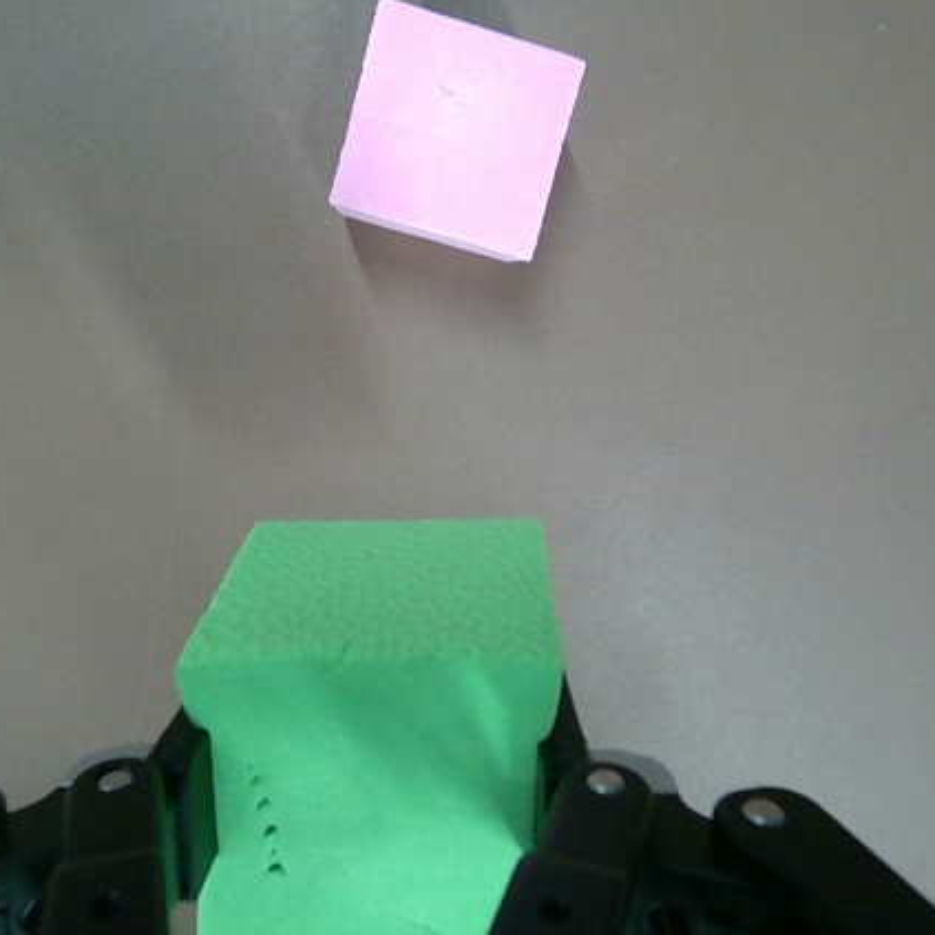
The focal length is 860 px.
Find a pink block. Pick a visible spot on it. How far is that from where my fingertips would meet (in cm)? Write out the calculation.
Where the fingertips would meet: at (384, 737), depth ~ 16.4 cm
Pink block: at (458, 124), depth ~ 24.8 cm
Forward = object depth - fingertip depth = 24.8 - 16.4 = 8.4 cm
Right of the fingertips ~ 1.6 cm
Down from the fingertips ~ -14.6 cm
Distance = sqrt(forward**2 + right**2 + down**2) = sqrt(8.4**2 + 1.6**2 + (-14.6)**2) = 16.9 cm
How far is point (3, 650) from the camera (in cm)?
33.2
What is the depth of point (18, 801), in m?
0.344
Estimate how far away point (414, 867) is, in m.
0.128
